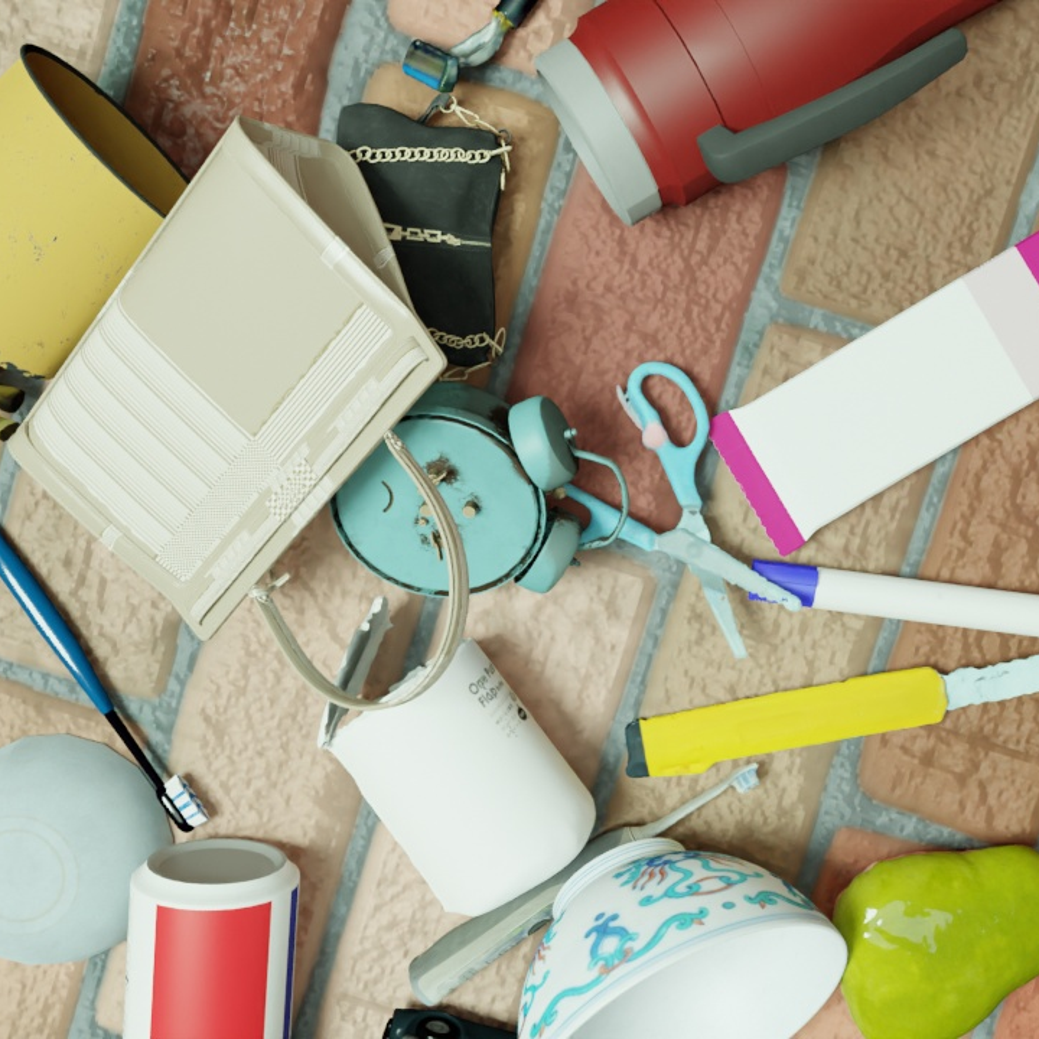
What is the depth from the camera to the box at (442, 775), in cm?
56.5
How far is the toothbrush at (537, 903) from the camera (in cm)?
59.7
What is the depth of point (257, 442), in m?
0.48
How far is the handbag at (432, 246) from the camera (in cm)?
56.4
